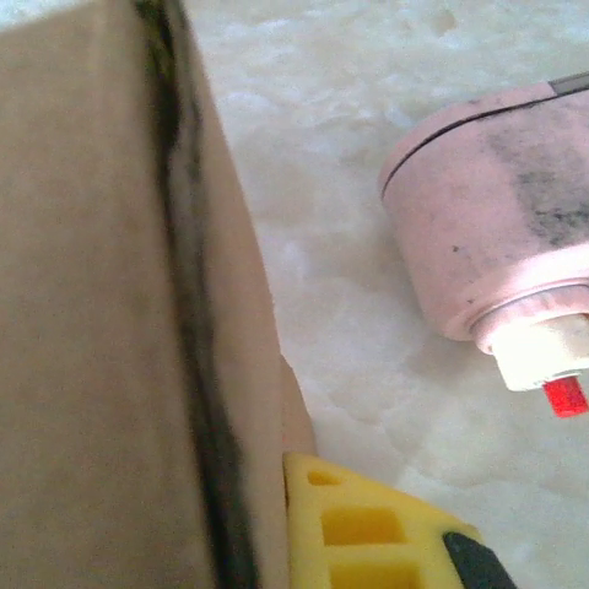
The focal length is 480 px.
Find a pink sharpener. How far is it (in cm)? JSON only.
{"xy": [520, 190], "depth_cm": 12.5}
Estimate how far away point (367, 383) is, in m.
0.17
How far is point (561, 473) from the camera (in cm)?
14.6
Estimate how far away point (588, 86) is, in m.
0.14
